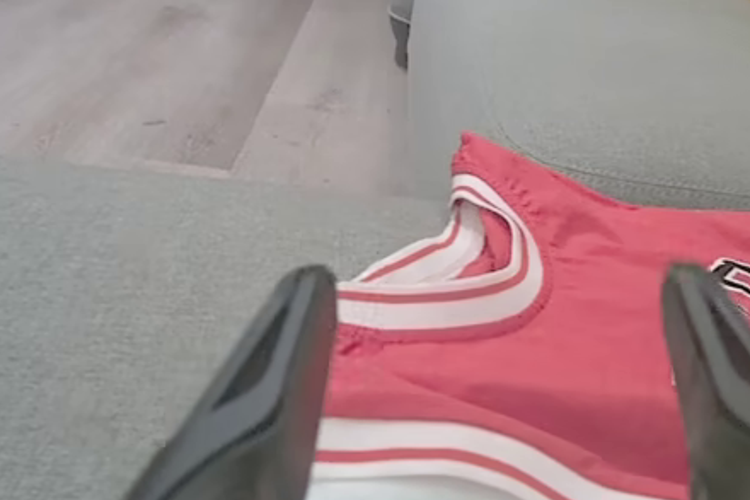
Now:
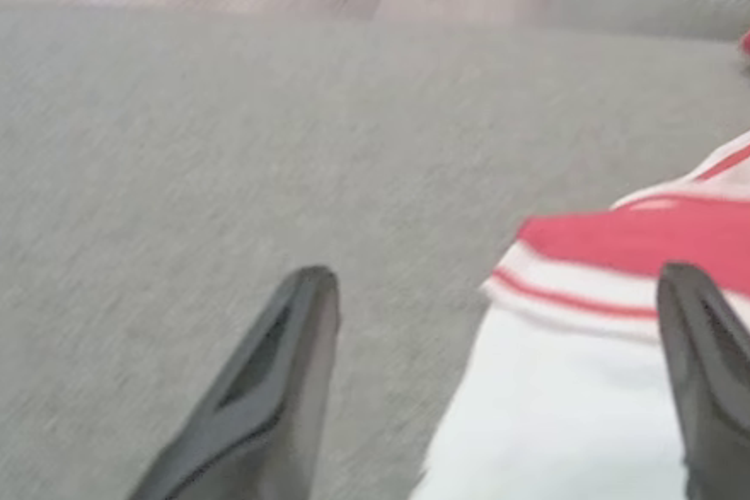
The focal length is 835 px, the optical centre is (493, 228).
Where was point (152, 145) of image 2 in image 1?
out of view
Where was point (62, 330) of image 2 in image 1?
out of view
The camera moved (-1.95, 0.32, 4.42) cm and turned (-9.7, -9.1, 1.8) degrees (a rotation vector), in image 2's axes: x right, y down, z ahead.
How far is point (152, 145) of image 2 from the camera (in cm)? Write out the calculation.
In image 1: out of view, so can't triangulate
Depth ≈ 27.1 cm
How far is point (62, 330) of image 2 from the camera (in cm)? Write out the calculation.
In image 1: out of view, so can't triangulate
Depth ≈ 19.9 cm
